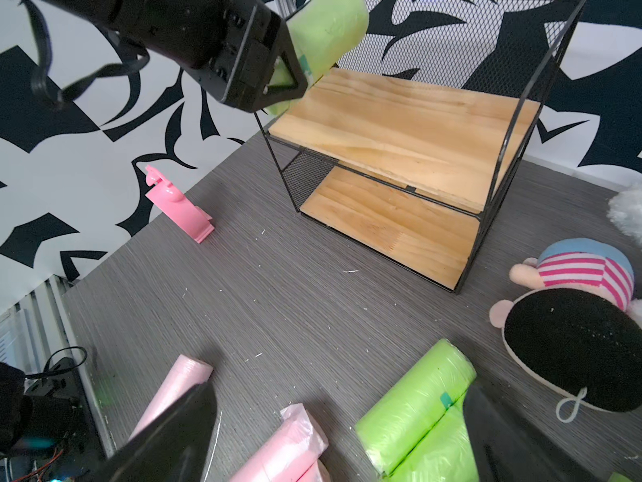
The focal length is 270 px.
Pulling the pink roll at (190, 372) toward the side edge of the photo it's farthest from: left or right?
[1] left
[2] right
[2]

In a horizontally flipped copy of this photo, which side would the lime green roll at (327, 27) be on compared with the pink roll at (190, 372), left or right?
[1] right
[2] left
[2]

